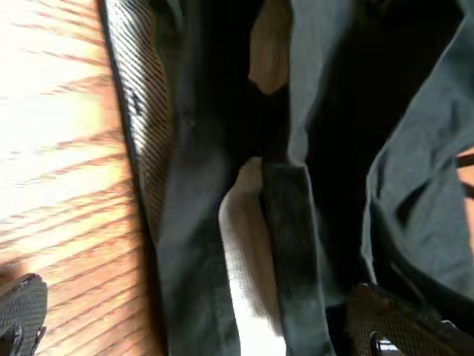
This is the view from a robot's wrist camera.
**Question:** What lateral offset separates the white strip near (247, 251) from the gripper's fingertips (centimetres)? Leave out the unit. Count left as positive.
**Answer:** -2.1

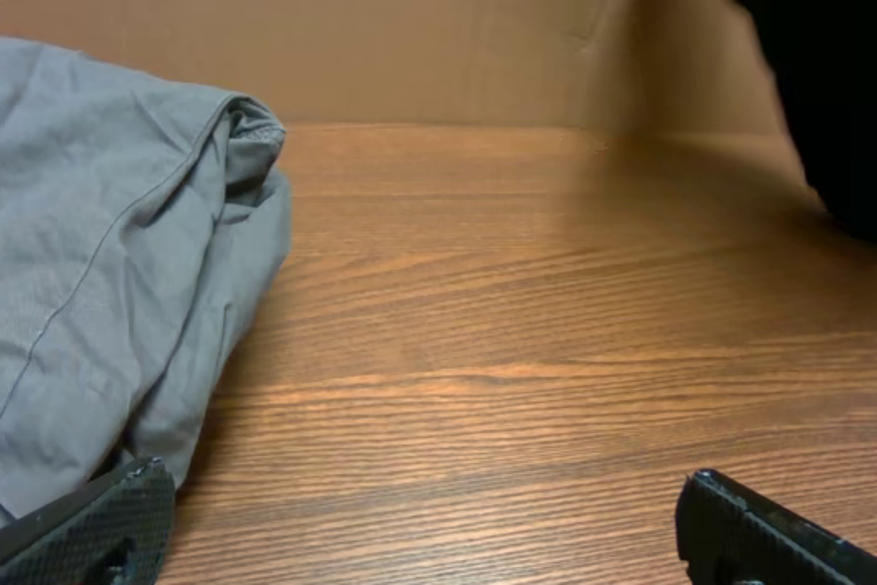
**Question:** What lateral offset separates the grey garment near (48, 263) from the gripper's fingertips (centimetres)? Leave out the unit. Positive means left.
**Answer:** +13.3

